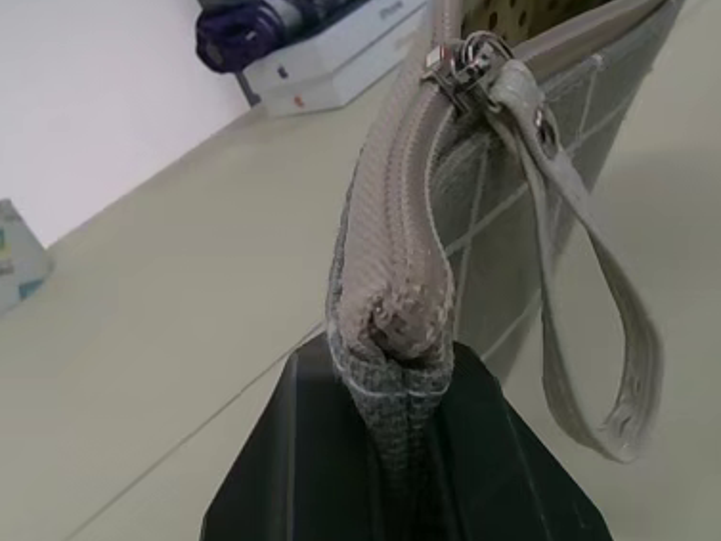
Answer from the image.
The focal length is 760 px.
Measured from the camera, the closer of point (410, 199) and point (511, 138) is point (410, 199).
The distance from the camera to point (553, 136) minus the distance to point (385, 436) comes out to four centimetres.
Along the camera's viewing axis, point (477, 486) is six centimetres out.
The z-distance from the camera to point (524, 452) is seven centimetres.
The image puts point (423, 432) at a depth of seven centimetres.
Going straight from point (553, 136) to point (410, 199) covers three centimetres.
